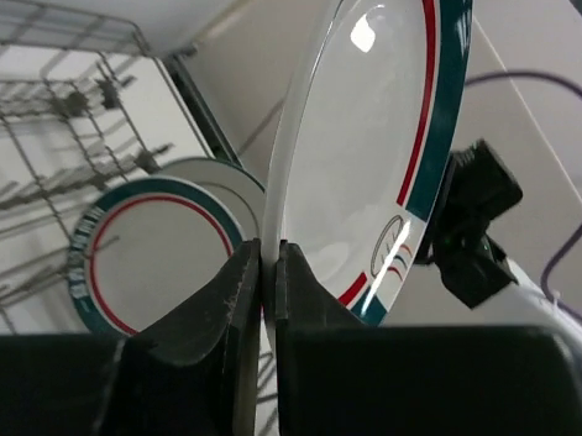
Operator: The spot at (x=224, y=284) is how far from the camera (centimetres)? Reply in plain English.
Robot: In camera coordinates, the spot at (x=224, y=284) has a depth of 10.4 centimetres.
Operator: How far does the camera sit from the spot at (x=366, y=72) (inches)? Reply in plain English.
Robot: Looking through the camera, the spot at (x=366, y=72) is about 8.5 inches away.
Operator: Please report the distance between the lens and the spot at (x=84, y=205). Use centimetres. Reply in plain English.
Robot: In this image, the depth of the spot at (x=84, y=205) is roughly 62.5 centimetres.
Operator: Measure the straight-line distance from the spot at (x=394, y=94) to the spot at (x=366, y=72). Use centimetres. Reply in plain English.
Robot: In the real scene, the spot at (x=394, y=94) and the spot at (x=366, y=72) are separated by 2.9 centimetres, point to point.
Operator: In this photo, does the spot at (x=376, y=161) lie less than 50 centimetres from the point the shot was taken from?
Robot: Yes.
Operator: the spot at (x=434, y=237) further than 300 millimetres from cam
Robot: Yes.
